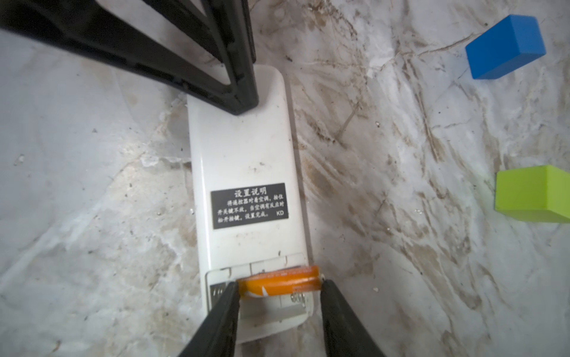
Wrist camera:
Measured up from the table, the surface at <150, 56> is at 5 centimeters.
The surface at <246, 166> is 2 centimeters above the table.
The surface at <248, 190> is 2 centimeters above the table.
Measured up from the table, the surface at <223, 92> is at 3 centimeters.
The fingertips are 2 centimeters off the table.
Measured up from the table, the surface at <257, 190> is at 2 centimeters.
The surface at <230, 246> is 2 centimeters above the table.
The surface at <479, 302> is 0 centimeters above the table.
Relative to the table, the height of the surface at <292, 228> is 2 centimeters.
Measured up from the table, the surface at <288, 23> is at 0 centimeters.
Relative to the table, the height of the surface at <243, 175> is 2 centimeters.
